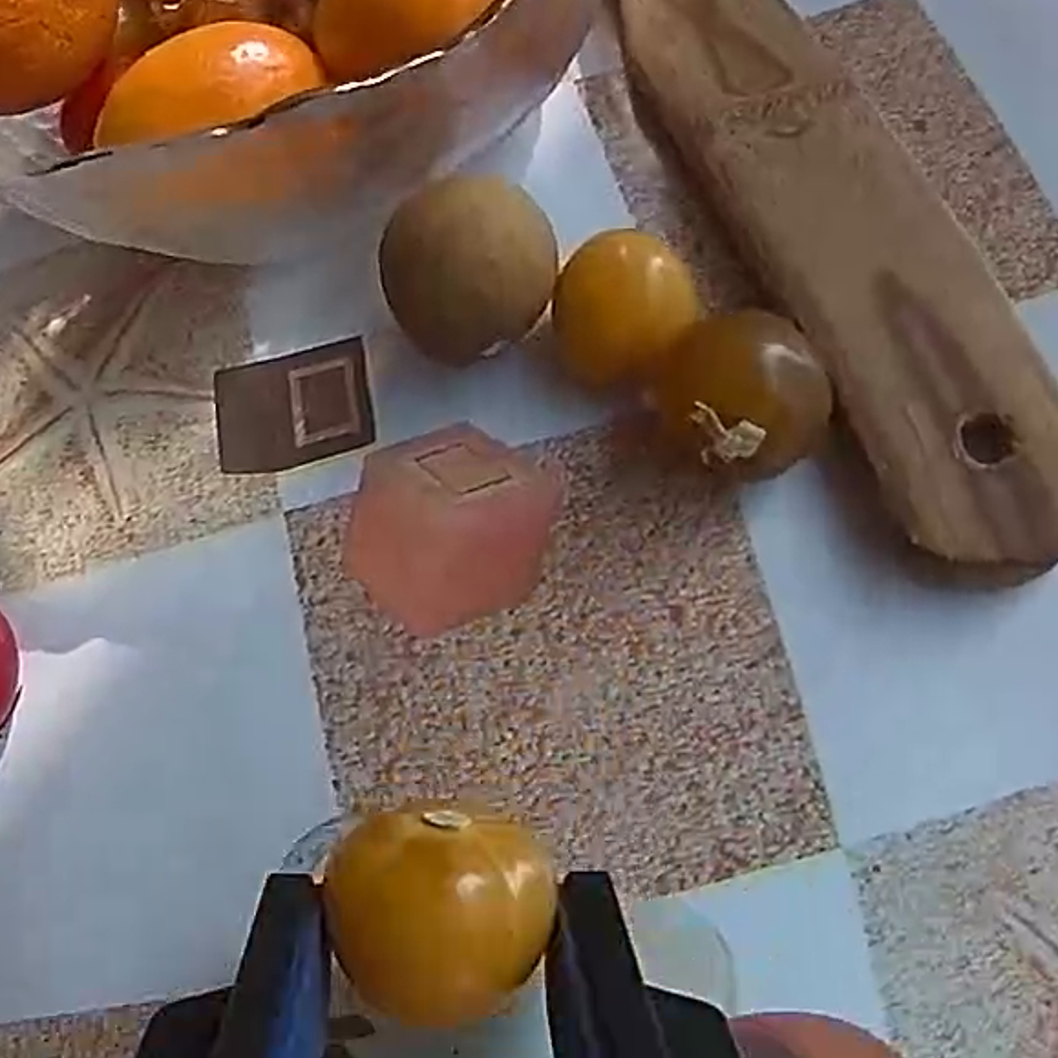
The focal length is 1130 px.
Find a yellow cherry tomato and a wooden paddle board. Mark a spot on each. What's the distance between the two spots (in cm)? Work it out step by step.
Yellow cherry tomato: at (439, 910), depth ~ 11.0 cm
Wooden paddle board: at (843, 238), depth ~ 14.6 cm
Offset in the image plane ~ 10.2 cm
Depth offset = 14.6 - 11.0 = 3.6 cm
Total distance = sqrt(offset in the image plane**2 + depth offset**2) = sqrt(10.2**2 + 3.6**2) = 10.8 cm
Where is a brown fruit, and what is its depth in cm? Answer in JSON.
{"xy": [466, 265], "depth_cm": 14.4}
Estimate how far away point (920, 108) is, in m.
0.15
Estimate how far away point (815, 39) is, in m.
0.16
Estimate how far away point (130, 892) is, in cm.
15.3
